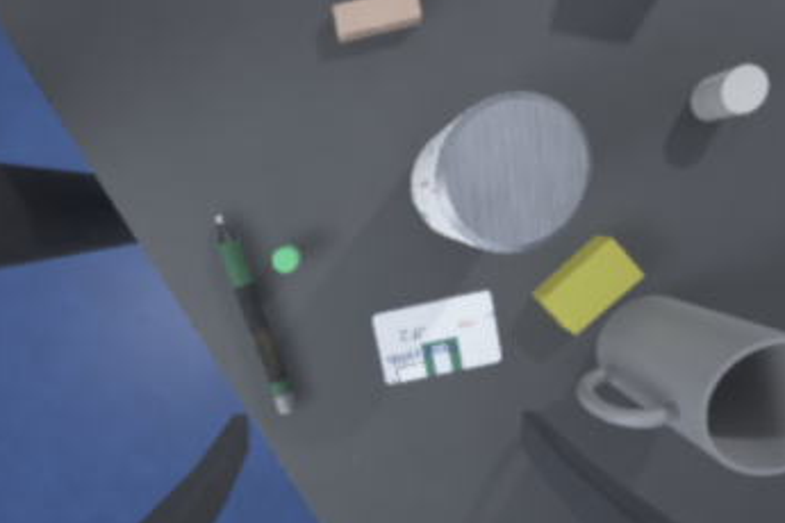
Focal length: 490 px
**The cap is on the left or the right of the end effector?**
left

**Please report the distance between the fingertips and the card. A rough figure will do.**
~227 mm

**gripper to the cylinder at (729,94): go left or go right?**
right

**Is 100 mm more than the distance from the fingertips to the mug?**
no

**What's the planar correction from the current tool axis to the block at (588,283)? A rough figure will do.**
right 149 mm and up 12 mm

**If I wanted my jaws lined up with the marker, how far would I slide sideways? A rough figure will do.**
left 76 mm

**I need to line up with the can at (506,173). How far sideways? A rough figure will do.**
right 63 mm

